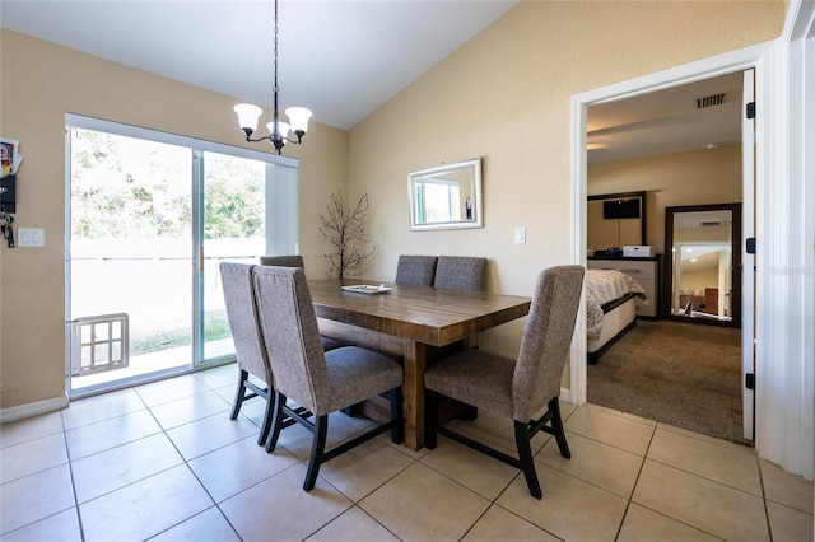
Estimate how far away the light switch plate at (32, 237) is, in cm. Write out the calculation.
Opposite edges: (16, 237), (45, 237)
True size ≈ 18.4 cm
Size in the image = 45 - 16 = 29 px
Focal length ≈ 350 px
Distance from the camera = focal length * true size / size in the image = 350 * 18.4 / 29 = 222.1 cm
